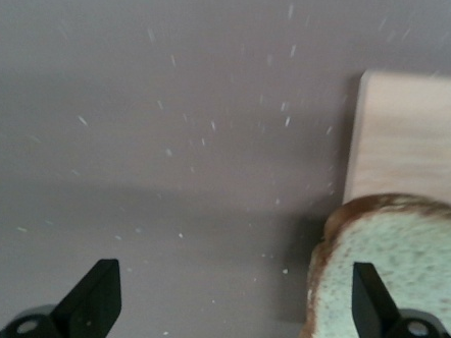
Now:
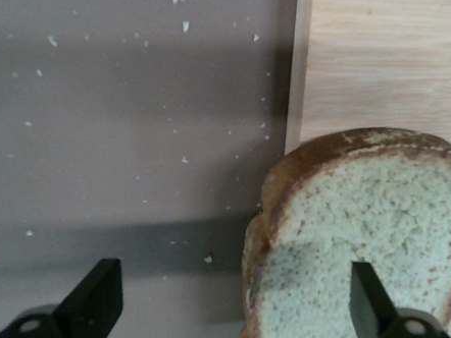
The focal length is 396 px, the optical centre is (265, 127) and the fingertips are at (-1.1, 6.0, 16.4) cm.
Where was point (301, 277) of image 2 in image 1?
[346, 288]
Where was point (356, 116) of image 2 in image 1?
[391, 185]
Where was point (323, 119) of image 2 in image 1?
[369, 185]
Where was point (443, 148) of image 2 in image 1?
[450, 211]
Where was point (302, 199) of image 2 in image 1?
[349, 233]
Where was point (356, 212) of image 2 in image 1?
[385, 248]
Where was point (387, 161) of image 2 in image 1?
[407, 216]
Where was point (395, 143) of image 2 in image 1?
[414, 204]
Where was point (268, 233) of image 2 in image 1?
[326, 254]
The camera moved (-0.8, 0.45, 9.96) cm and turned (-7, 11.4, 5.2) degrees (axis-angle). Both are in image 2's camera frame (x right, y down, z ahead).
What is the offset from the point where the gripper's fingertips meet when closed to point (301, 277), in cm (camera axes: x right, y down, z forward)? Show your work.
In image 1: (346, 288)
Lens distortion: small
Corrected for the turn = (346, 288) rotated by (7, -11.4, -5.2) degrees = (276, 227)
Parallax in y = 227 - 277 = -50 px
Pixels from centre = 227 - 127 = 100 px
Depth = (focal length · move down - pixels from centre · move ahead) / parallax = (396 · 0.45 - 100 · 9.96) / (-50) = (178.2 - 996) / (-50) = -817.8 / (-50) = 16.4 cm
Right of the camera = (x - centre x) · depth / focal length = (301 - 265) · 16.4 / 396 = 1.5 cm
Down from the camera = (y - centre y) · depth / focal length = (277 - 127) · 16.4 / 396 = 6.2 cm
Offset = (right, down, depth) - fingertips = (1.5, 6.2, 16.4) - (-1.1, 6.0, 16.4) = (2.6, 0.2, 0.0) cm
Between the fingers? maybe
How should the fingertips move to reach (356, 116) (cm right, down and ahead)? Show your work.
In image 1: (391, 185)
Lens distortion: small
Corrected for the turn = (391, 185) rotated by (7, -11.4, -5.2) degrees = (310, 127)
Parallax in x = 310 - 356 = -46 px
Pixels from centre = 310 - 265 = 45 px
Depth = (focal length · move right - pixels from centre · move ahead) / parallax = (396 · (-0.8) - 45 · 9.96) / (-46) = (-316.8 - 448.2) / (-46) = -765 / (-46) = 16.6 cm
Right of the camera = (x - centre x) · depth / focal length = (356 - 265) · 16.6 / 396 = 3.8 cm
Down from the camera = (y - centre y) · depth / focal length = (116 - 127) · 16.6 / 396 = -0.5 cm
Offset = (right, down, depth) - fingertips = (3.8, -0.5, 16.6) - (-1.1, 6.0, 16.4) = (4.9, -6.5, 0.2) cm
Between the fingers? no
